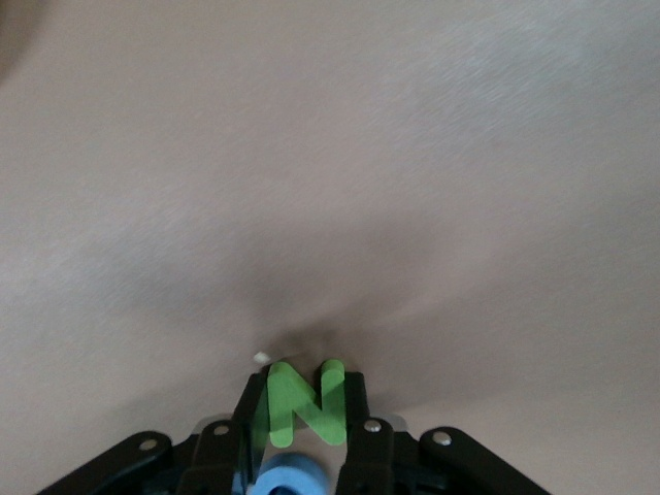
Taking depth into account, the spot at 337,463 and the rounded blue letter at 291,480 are 2.0 centimetres apart.
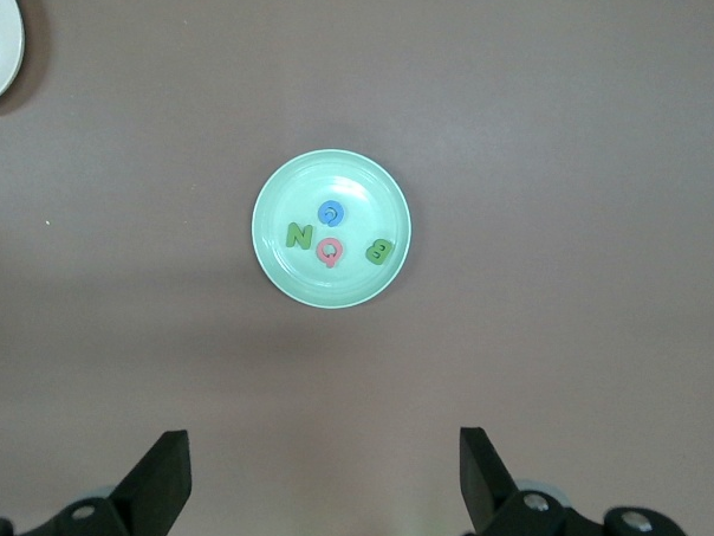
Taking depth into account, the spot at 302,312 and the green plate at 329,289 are 5.2 centimetres apart.
